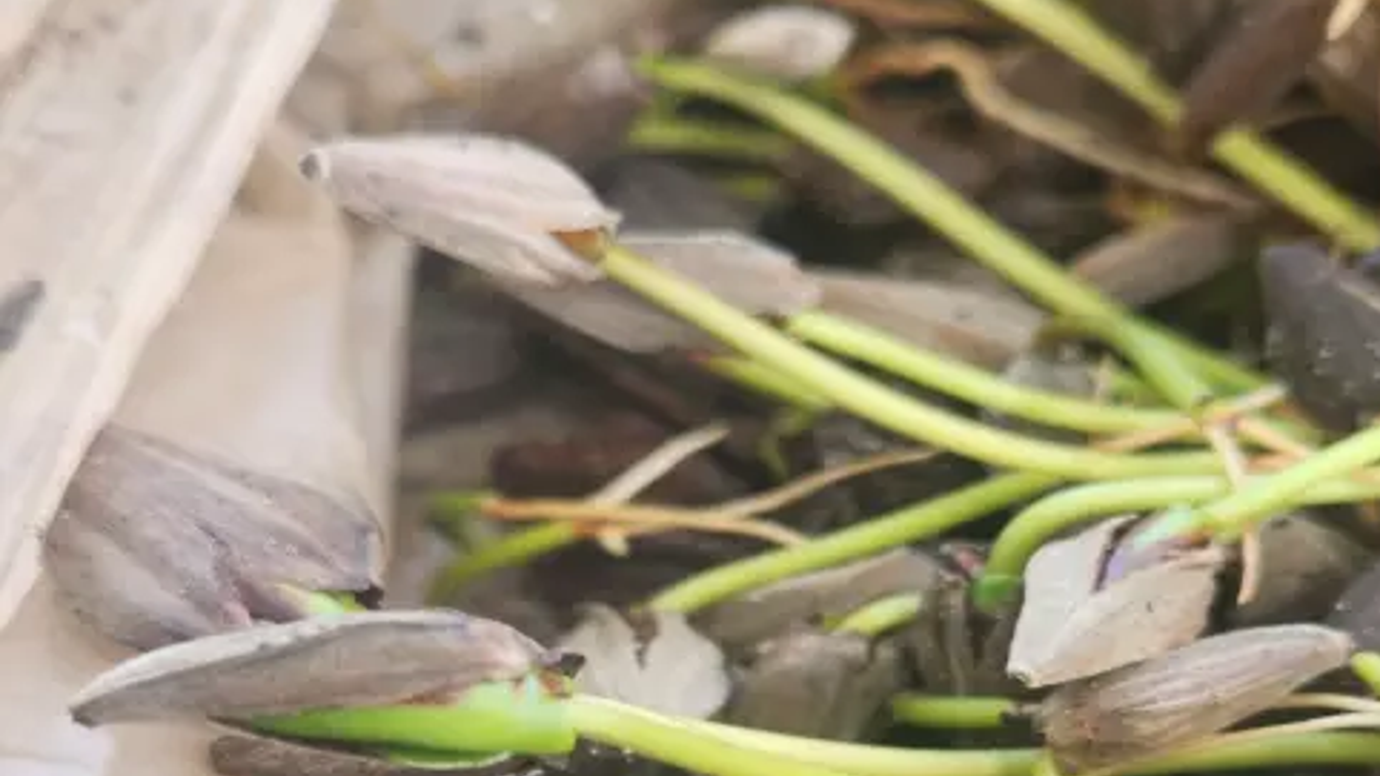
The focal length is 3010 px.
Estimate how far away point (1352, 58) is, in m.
0.10
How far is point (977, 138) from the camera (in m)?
0.11
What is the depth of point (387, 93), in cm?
10.0
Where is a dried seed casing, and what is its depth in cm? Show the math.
Location: (313, 668)
Edges: (73, 702), (536, 645)
Size in the image = √((536 - 73)² + (702 - 645)²) = 466 px
Real size ≈ 1.2 cm
Depth = focal length · real size / size in the image = 3010 · 1.2 / 466 = 7.8 cm
